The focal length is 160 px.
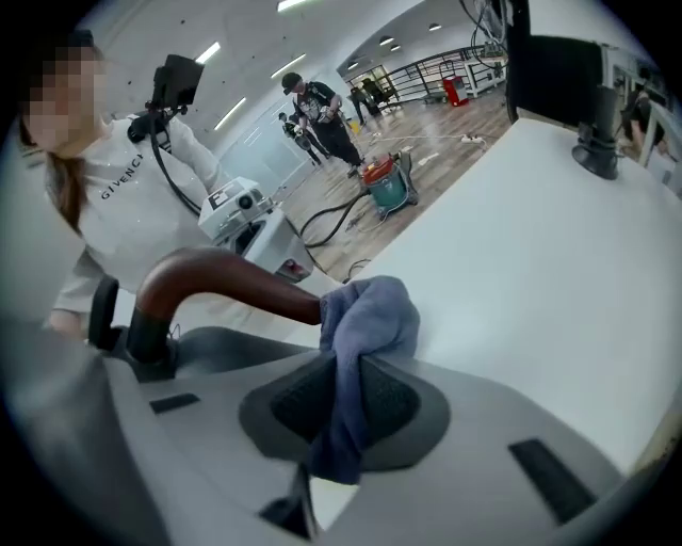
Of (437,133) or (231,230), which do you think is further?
(437,133)

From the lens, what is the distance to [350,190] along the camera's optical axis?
2048 mm

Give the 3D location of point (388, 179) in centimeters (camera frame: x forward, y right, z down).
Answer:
(115.9, 33.8, -71.8)

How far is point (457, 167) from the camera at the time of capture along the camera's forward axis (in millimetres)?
1196

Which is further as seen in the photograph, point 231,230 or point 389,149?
point 389,149

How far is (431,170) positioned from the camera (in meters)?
1.383

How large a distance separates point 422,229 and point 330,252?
1461mm

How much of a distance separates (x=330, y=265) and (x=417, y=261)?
1.375m

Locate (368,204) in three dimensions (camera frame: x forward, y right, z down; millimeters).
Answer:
(1675, 245, -719)

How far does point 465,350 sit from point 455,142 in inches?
90.58

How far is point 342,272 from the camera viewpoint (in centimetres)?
142.1

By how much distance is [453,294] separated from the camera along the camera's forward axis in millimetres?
157

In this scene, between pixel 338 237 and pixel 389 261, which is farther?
pixel 338 237

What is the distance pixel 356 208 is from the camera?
69.36 inches

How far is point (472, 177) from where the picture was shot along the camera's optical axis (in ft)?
0.658

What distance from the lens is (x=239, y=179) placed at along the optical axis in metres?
0.198

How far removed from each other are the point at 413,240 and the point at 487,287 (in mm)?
115

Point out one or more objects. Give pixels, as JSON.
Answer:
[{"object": "cloth", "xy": [367, 315]}]
